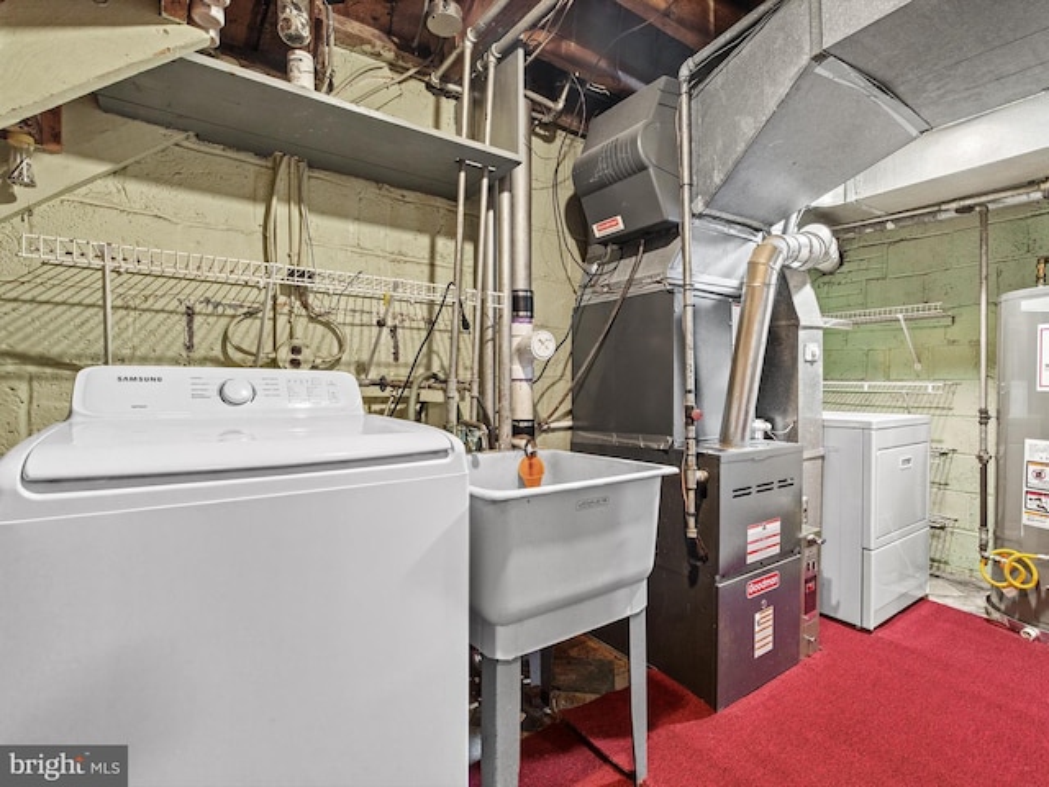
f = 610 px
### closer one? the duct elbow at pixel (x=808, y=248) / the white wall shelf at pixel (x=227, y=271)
white wall shelf

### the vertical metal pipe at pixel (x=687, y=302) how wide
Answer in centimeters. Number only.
2.8

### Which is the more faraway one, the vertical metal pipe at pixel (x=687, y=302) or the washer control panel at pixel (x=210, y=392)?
vertical metal pipe

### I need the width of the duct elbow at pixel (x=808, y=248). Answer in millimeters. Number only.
139

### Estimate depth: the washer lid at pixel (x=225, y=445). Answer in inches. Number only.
36.9

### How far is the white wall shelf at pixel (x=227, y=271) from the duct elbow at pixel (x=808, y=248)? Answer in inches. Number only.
64.9

